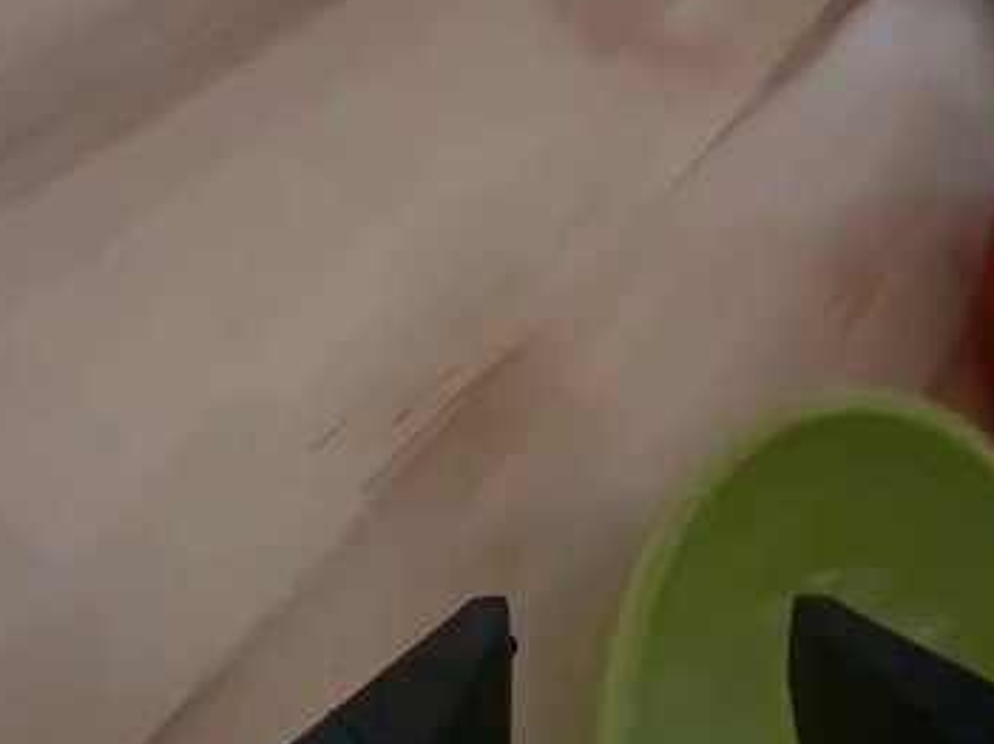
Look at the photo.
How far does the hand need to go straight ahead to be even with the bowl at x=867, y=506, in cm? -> Estimated 15.7 cm.
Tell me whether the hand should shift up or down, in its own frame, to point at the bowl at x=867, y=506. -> The gripper should go down.
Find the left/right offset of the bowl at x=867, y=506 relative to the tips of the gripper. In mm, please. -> Looks like 74 mm right.
